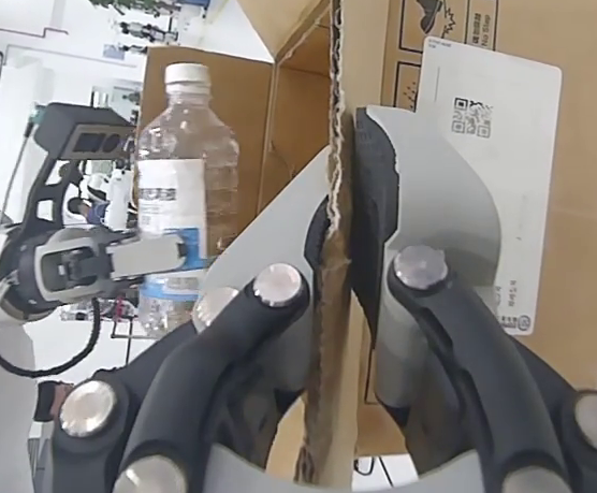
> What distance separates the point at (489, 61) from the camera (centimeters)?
18.9
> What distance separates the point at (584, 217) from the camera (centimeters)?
21.5
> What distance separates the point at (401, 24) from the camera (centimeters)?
17.7
